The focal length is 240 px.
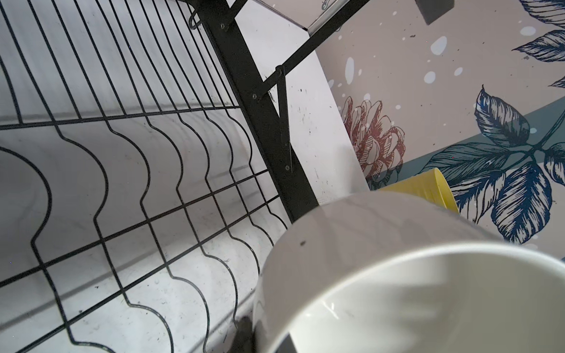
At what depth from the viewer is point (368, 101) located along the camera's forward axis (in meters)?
0.69

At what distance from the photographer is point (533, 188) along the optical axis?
0.52 meters

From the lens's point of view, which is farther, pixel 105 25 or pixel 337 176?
pixel 337 176

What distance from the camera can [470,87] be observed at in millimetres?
559

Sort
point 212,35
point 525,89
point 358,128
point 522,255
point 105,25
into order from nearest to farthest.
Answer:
point 522,255 < point 105,25 < point 212,35 < point 525,89 < point 358,128

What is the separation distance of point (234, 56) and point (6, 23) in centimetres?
21.1

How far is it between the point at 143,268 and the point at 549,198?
0.70 metres

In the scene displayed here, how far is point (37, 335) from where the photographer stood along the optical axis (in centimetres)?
13.4

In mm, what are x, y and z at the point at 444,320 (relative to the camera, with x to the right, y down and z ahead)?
(75, 63, 119)

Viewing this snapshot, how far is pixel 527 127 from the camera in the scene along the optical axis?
0.52m

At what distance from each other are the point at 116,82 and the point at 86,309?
0.18 metres

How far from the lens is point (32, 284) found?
0.14m

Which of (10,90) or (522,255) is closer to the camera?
(522,255)

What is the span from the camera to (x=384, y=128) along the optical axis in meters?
0.67

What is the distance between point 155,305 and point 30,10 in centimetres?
23.9

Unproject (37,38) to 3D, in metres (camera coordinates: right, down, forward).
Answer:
(-0.190, -0.100, 0.176)

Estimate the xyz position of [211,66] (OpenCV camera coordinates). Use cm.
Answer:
(-9.6, -13.7, 32.5)

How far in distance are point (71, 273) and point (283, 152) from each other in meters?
0.23

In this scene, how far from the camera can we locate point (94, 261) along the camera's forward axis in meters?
0.16

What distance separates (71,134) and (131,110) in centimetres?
5.2

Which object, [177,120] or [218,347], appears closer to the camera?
[218,347]

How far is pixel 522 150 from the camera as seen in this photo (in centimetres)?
52.3

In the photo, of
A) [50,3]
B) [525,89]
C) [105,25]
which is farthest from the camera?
[525,89]
